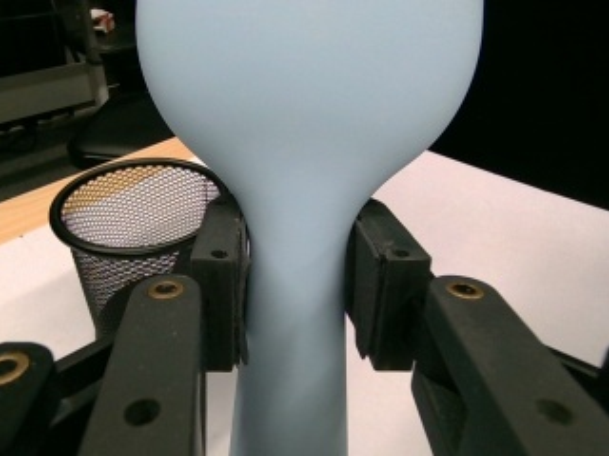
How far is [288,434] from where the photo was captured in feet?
0.308

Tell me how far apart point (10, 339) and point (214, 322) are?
0.784 feet

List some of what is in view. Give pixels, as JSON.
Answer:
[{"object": "black wire-mesh cup", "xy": [134, 223]}]

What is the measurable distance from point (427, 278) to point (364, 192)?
2.5 centimetres

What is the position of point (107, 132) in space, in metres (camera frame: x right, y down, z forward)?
(-0.483, -0.236, 0.970)

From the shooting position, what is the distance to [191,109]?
0.088m

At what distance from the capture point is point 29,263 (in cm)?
29.6

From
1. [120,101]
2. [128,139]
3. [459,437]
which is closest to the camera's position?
[459,437]

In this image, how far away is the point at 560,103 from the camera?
25.70 inches

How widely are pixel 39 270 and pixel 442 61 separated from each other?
312 millimetres

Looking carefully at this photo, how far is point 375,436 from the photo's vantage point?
0.222 metres

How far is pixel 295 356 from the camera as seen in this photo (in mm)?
94

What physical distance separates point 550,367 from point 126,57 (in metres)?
1.957

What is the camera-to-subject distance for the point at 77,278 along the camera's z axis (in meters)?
0.289

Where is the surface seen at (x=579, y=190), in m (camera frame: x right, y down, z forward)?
(0.454, -0.062, 0.726)

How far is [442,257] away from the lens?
0.346 m

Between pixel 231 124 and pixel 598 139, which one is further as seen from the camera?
pixel 598 139

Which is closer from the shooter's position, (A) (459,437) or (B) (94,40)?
(A) (459,437)
